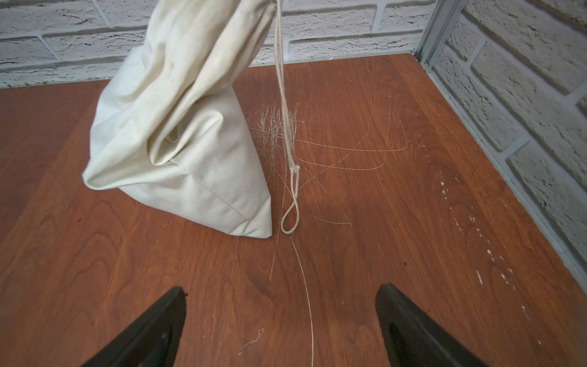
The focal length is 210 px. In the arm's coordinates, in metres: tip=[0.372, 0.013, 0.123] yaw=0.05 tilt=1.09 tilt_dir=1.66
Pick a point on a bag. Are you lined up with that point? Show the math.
Bag: at (172, 148)
Where the gripper would land if lowered vertically: (292, 319)
Offset right in the picture ≈ -0.082 m
Offset up in the picture ≈ 0.088 m
Picture right, in the arm's axes = (cos(yaw), sin(yaw)) = (cos(0.05), sin(0.05)) = (0.999, 0.050)
Picture up, in the arm's axes = (-sin(yaw), cos(yaw)) = (-0.050, 0.999)
Move = offset right × picture right + offset up × picture up = -0.082 × (0.999, 0.050) + 0.088 × (-0.050, 0.999) = (-0.086, 0.084) m
New position = tip + move = (0.372, 0.013) + (-0.086, 0.084) = (0.286, 0.097) m
Distance to move = √((-0.086)² + 0.084²) = 0.120 m
Lined up (within 0.02 m)? 0.120 ≥ 0.02, so no
